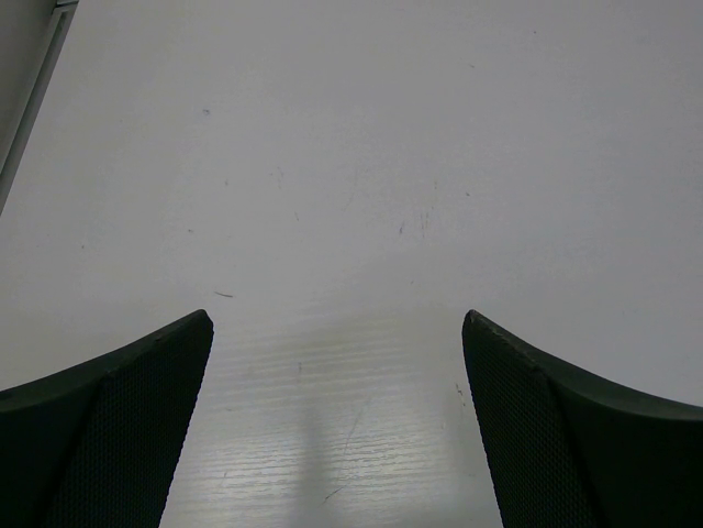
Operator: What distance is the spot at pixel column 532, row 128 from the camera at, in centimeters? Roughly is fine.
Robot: 29 cm.
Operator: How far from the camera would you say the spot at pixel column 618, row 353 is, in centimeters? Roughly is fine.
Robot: 21 cm.
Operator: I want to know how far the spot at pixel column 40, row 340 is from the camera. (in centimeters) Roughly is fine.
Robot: 26 cm.
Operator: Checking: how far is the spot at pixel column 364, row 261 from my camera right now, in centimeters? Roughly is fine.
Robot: 26 cm.
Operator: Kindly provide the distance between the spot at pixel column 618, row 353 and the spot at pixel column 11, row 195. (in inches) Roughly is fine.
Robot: 16 in.
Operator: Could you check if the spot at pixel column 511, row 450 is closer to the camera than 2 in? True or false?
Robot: False.
